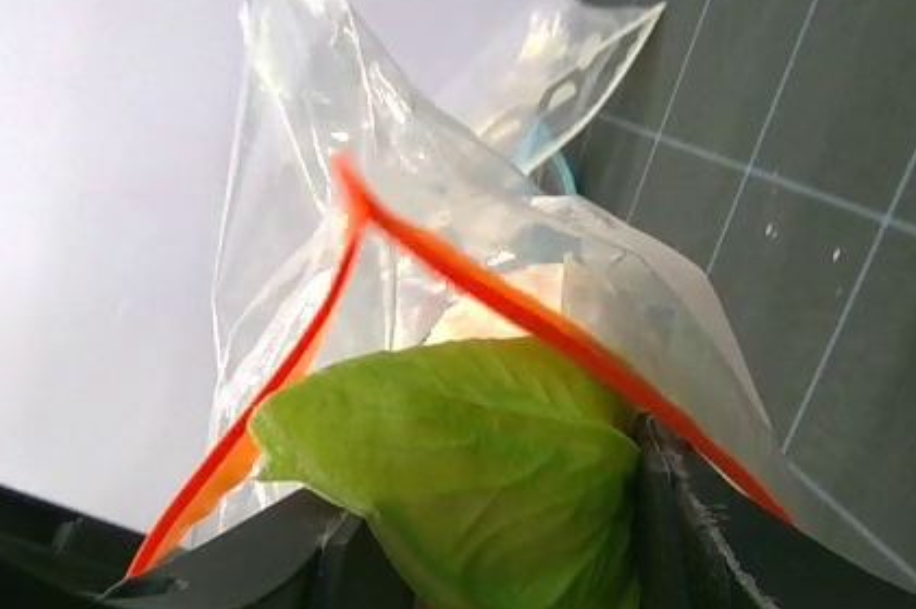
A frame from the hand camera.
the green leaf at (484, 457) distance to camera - 0.107 metres.
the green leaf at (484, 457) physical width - 0.052 metres.
